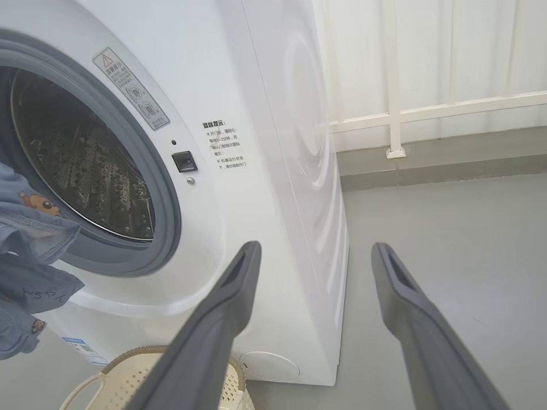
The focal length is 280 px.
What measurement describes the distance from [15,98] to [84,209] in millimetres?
203

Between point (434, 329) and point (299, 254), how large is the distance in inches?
10.93

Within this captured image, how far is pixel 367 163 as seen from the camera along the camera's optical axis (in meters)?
1.005

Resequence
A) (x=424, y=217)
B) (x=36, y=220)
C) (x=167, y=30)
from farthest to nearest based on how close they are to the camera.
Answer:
(x=424, y=217), (x=36, y=220), (x=167, y=30)

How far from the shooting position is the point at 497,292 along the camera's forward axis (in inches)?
20.88

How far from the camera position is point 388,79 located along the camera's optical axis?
2.846 ft

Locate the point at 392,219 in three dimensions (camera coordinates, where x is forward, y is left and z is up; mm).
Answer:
(820, -368, -46)

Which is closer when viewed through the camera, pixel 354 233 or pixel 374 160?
pixel 354 233

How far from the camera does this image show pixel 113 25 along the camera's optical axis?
0.232m

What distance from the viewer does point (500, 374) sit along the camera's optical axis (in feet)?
1.327

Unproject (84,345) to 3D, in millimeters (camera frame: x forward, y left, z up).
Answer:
(617, 396, -297)

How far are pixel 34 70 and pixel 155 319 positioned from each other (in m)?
0.368

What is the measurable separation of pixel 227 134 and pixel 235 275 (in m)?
0.188

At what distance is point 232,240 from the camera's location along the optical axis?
327 millimetres

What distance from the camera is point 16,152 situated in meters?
0.449

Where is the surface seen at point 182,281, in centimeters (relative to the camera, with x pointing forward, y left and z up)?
(42.7, 13.4, -11.3)

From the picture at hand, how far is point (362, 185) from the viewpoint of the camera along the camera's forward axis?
0.987m

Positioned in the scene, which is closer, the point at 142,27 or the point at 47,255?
the point at 142,27

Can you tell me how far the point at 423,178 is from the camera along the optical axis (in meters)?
0.911

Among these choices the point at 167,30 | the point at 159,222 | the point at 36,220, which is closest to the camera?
the point at 167,30

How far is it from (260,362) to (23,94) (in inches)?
21.42

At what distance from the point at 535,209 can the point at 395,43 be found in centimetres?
64.2

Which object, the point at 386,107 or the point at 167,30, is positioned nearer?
the point at 167,30
